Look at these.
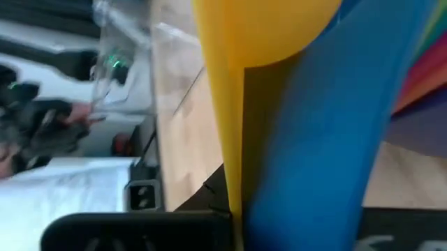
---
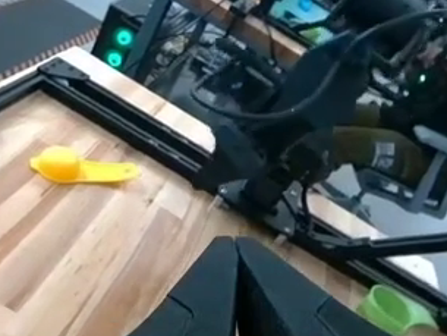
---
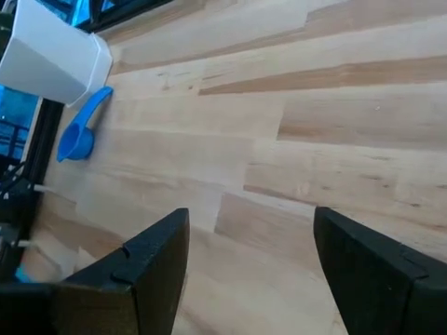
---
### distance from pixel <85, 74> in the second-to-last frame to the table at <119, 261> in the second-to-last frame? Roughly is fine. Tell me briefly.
Close to 0.35 m.

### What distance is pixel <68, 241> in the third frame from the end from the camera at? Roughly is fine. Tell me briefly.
Looks like 0.04 m.

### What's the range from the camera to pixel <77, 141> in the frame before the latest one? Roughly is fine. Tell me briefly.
Somewhere near 0.64 m.

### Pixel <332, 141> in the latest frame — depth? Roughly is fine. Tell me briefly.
About 0.22 m from the camera.

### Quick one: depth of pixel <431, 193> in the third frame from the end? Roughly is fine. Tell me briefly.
I'd say 0.09 m.

